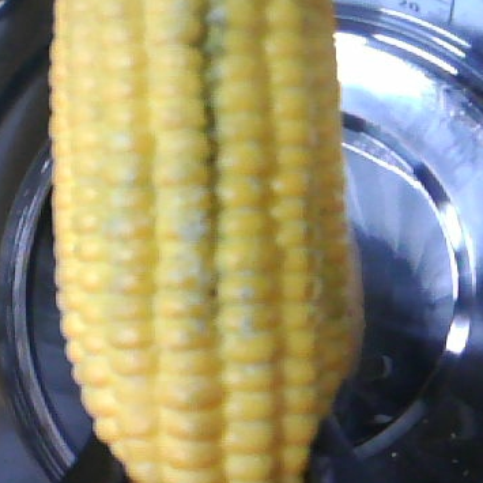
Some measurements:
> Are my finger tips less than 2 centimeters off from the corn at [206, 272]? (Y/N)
N
